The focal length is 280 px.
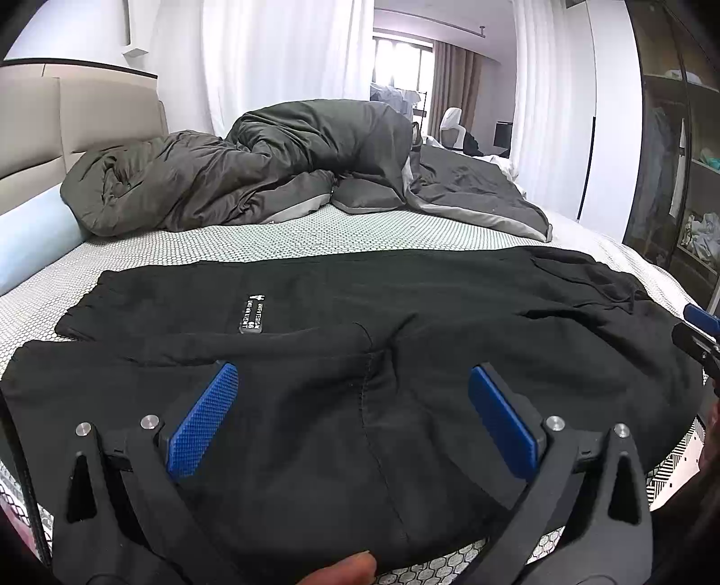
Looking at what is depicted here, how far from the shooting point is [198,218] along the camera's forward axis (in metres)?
0.499

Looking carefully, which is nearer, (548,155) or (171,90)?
(171,90)

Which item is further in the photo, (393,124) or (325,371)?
(393,124)

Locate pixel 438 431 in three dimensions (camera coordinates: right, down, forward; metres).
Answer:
(0.056, 0.095, 0.161)

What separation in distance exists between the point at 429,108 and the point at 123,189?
3.539 m

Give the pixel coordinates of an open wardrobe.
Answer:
(675, 179)

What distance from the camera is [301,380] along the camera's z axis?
176mm

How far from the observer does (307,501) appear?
0.116 metres

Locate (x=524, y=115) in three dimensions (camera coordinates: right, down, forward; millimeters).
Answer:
(1169, -1167, 1355)

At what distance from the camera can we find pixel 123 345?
19.1 cm

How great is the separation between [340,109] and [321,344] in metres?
0.763

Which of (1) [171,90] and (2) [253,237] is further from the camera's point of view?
(1) [171,90]

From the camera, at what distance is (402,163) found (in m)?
0.721

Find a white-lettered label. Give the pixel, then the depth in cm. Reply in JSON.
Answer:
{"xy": [252, 312], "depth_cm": 26.9}

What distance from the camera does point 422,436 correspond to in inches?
6.20

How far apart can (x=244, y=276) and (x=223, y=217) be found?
27.8 centimetres

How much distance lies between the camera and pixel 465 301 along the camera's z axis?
11.49 inches

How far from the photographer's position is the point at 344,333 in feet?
0.644

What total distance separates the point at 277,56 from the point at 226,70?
0.309 metres
